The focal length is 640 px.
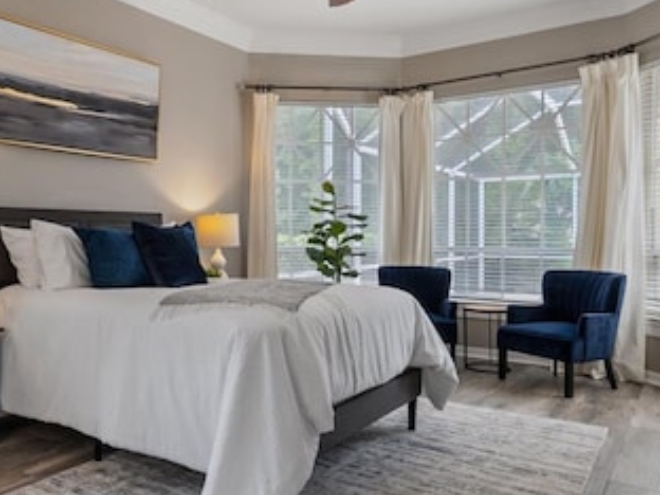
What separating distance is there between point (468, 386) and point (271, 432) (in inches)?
122

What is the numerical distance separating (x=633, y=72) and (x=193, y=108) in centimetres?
349

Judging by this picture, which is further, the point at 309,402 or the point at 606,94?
the point at 606,94

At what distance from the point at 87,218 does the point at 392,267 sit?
9.32 ft

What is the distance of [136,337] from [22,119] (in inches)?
76.7

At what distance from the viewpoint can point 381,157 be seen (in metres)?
6.46

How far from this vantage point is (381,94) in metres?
6.48

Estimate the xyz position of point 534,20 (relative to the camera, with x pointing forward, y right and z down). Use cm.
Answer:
(596, 174, -201)

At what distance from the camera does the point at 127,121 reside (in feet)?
15.3

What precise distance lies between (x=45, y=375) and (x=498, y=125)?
186 inches

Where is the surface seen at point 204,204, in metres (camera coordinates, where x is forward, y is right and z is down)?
(5.59, -1.14, -0.39)

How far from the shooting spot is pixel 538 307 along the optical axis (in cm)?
566

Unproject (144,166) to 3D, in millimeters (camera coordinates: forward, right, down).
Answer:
(4918, -1487, -652)

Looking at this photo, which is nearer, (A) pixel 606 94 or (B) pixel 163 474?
(B) pixel 163 474

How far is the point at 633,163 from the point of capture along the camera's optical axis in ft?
17.7

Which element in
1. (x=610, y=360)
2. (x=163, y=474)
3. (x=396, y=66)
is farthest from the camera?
(x=396, y=66)

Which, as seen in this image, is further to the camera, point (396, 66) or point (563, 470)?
point (396, 66)

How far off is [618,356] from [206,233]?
333cm

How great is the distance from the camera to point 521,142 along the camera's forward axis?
6236mm

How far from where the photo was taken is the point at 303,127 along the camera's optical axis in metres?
6.41

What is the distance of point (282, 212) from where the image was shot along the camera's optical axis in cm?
634

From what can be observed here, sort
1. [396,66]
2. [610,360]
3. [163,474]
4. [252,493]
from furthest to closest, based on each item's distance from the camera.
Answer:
[396,66] > [610,360] > [163,474] > [252,493]

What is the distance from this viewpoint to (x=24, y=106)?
12.7 feet
